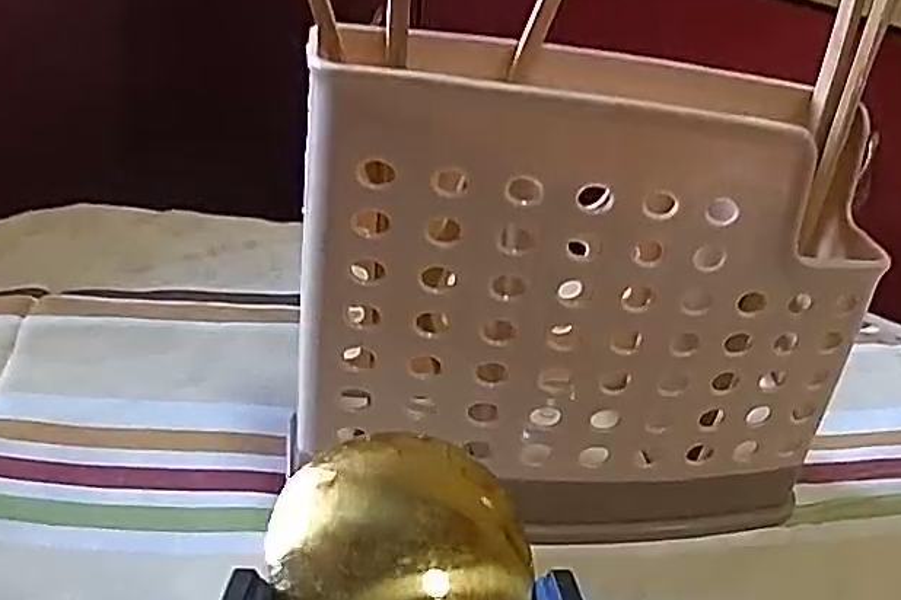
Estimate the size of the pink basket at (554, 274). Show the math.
Physical size ≈ 15.7 cm
Edge pixels: (585, 539), (602, 52)
Size in pixels = √((602 - 585)² + (539 - 52)²) = 487 px
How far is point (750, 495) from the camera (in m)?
0.296
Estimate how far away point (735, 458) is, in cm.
28.5
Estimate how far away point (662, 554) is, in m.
0.285
